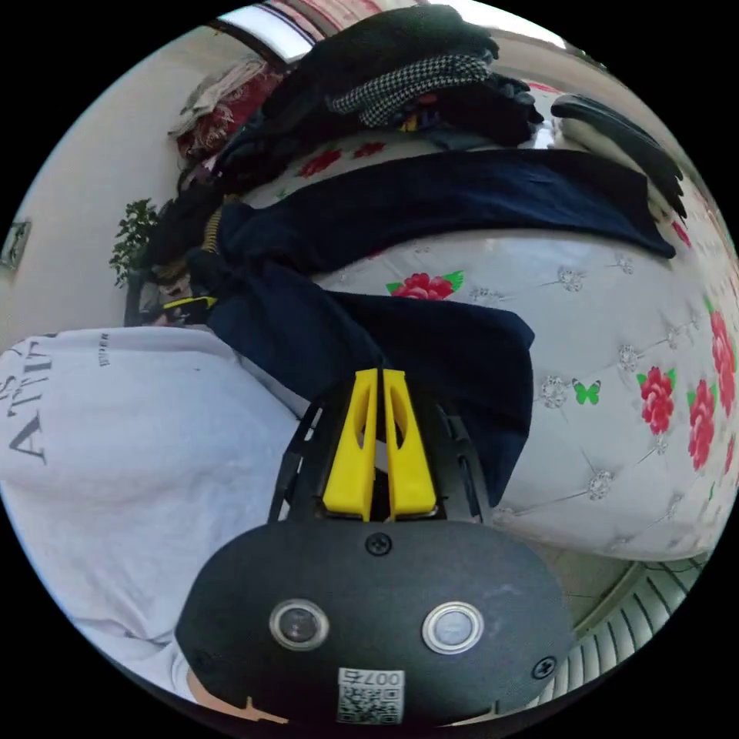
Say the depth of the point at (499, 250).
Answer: 21 cm from the camera.
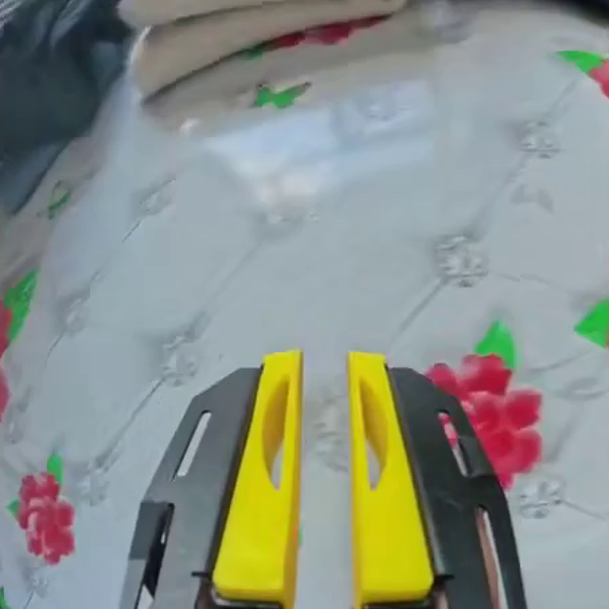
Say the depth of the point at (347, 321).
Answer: 23 cm from the camera.
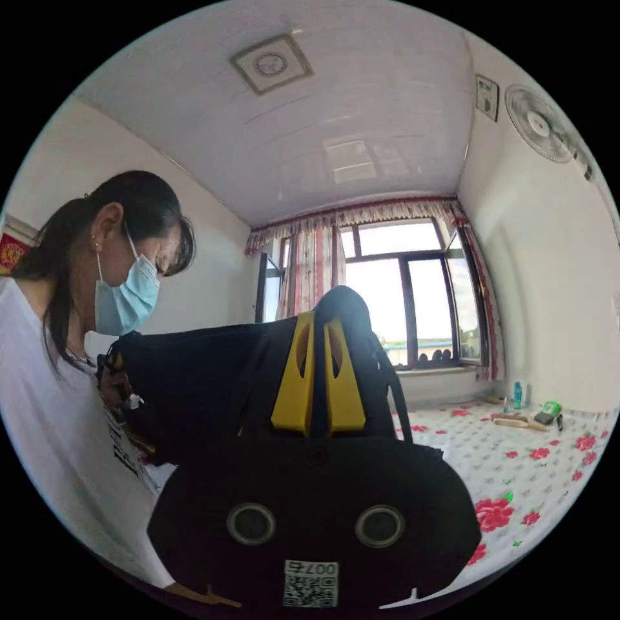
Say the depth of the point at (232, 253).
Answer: 239 cm from the camera.
